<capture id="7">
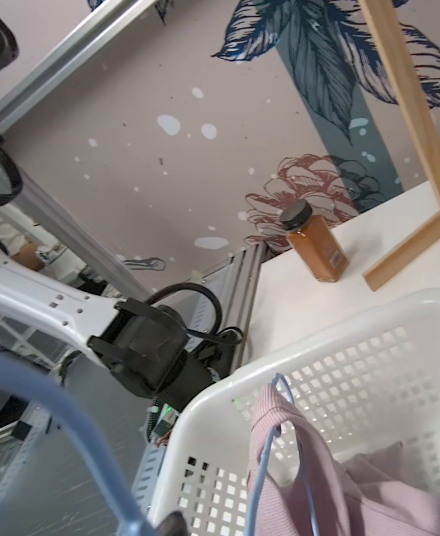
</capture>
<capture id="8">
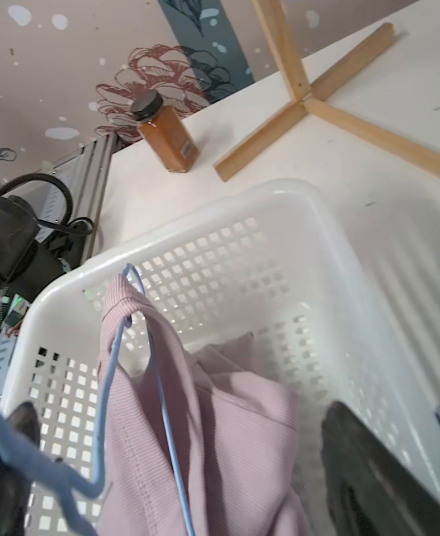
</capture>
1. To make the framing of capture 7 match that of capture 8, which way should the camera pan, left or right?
right
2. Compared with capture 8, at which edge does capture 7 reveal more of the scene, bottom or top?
top
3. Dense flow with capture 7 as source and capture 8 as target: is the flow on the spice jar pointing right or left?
left
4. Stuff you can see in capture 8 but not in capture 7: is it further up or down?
down
